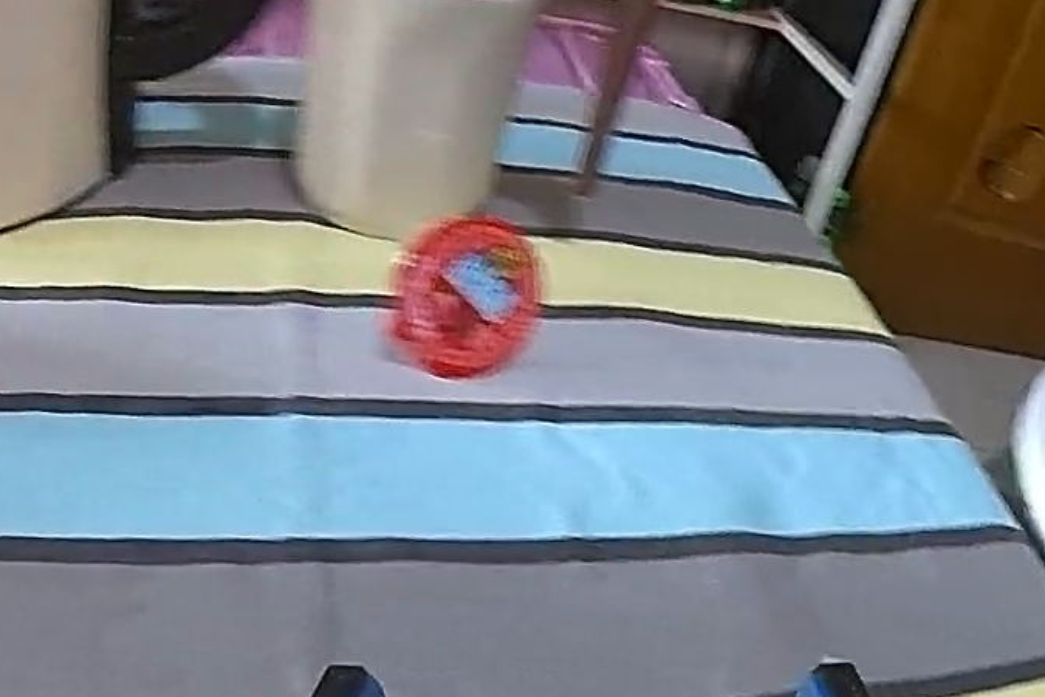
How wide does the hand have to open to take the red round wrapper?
4.6 cm
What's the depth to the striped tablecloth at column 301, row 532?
22.3 cm
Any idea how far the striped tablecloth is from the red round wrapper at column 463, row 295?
8.7 cm
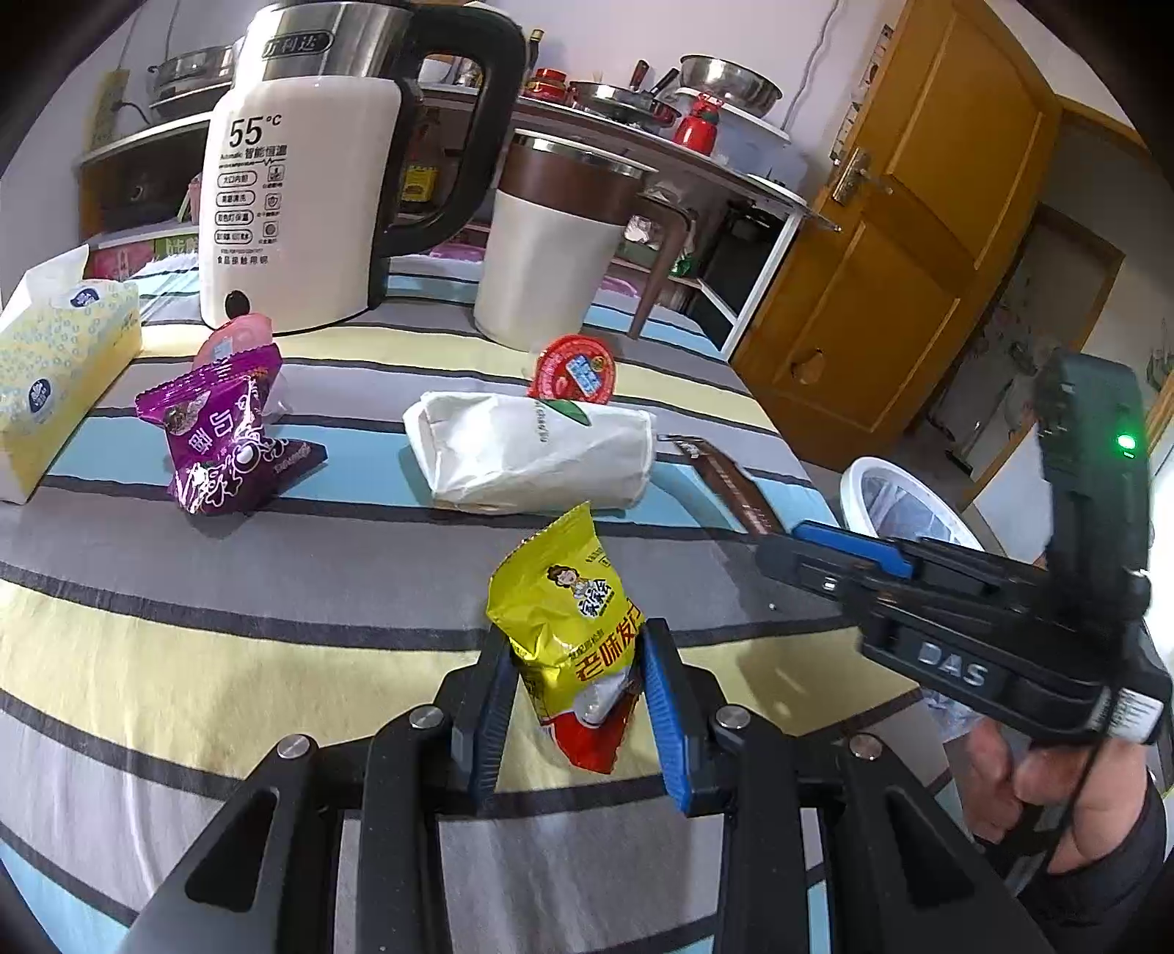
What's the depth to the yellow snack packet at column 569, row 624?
10.1 cm
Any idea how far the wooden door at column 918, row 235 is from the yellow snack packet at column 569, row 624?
144.5 cm
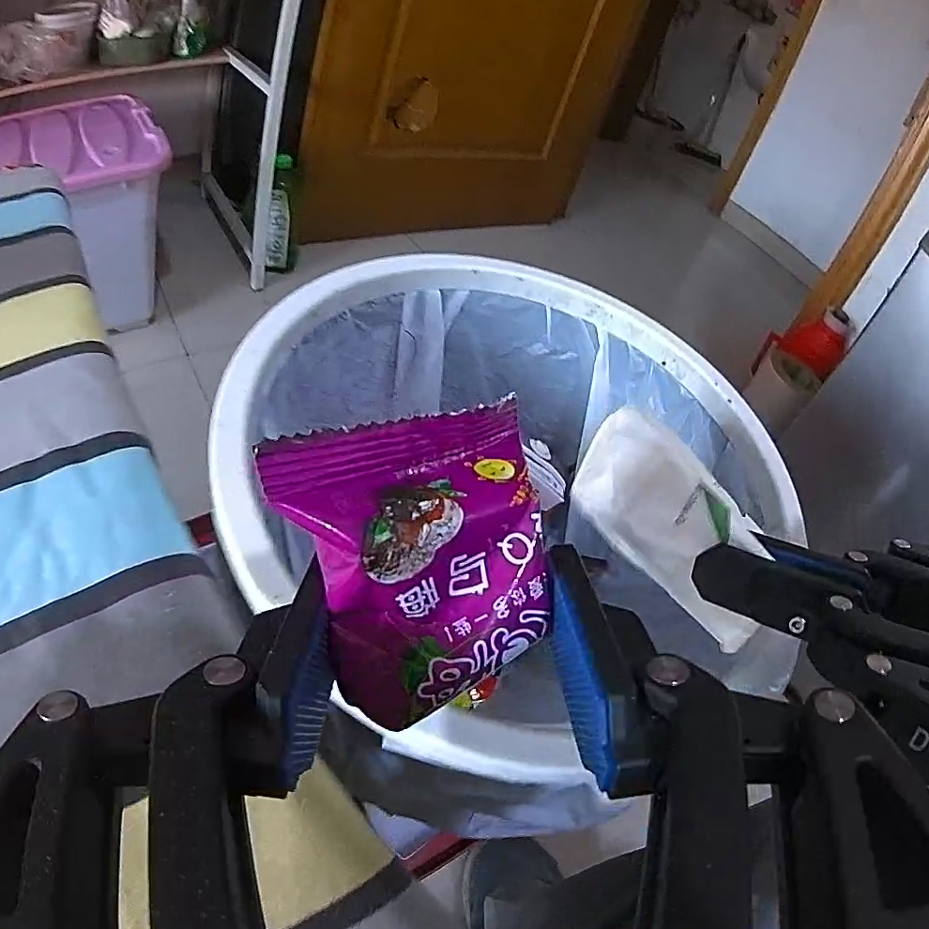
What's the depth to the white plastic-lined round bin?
19.3 cm
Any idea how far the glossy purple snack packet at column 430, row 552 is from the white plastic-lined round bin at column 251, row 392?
12.0 cm
